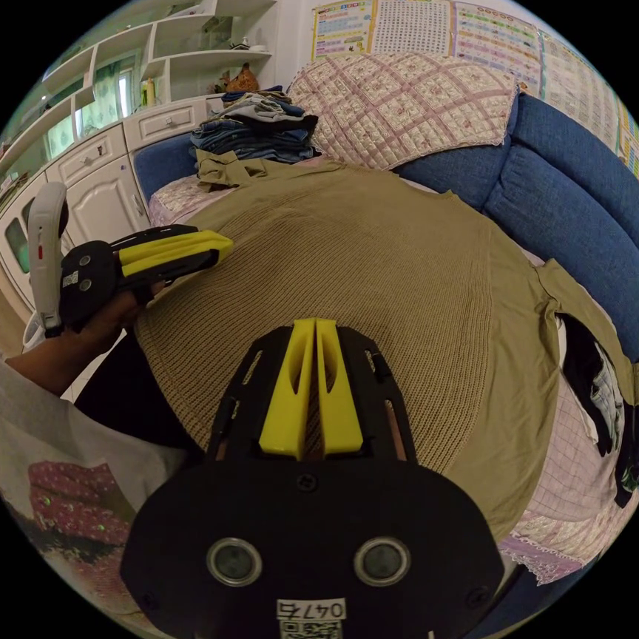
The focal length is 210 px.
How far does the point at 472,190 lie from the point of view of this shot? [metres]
About 0.821 metres from the camera.
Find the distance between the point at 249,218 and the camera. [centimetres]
It's 60.1 centimetres away.
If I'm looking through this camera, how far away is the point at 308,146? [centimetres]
The point at 308,146 sits about 114.8 centimetres away.
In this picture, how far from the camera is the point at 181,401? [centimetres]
It's 26.0 centimetres away.
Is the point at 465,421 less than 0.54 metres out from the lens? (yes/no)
yes
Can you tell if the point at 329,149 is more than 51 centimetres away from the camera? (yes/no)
yes
